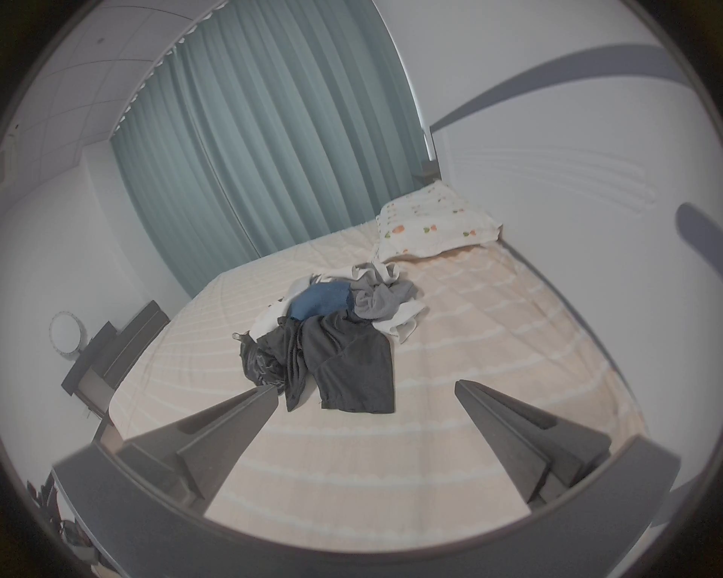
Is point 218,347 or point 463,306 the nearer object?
point 463,306

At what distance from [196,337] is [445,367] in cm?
102.9

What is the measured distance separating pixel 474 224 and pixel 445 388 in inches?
20.07

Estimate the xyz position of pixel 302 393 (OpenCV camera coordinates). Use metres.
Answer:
(-0.121, 0.217, 0.368)

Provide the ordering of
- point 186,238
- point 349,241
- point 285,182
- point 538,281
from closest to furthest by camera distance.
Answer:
point 538,281, point 349,241, point 285,182, point 186,238

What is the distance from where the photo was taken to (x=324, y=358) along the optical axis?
0.378m

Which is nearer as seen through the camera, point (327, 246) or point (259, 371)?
point (259, 371)

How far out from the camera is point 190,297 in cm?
232.3

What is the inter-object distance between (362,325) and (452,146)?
0.814 m

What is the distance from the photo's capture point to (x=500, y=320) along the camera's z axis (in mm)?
344

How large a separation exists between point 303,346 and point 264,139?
1645 millimetres

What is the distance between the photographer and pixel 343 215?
1539mm

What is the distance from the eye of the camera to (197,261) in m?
1.942

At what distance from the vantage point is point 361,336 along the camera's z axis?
0.396 metres

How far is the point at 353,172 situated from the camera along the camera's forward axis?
1333 mm

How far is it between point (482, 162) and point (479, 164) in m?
0.020

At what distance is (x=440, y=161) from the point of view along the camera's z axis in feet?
2.900

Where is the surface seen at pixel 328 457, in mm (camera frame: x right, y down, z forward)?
(-52, 267, 250)

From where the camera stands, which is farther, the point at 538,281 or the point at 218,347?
the point at 218,347

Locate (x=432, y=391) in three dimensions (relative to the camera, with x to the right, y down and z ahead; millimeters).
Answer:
(119, 169, 290)

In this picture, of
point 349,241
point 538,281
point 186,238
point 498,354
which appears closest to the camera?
point 498,354

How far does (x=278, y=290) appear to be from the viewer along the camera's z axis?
0.820m

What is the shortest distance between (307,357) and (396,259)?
409 mm
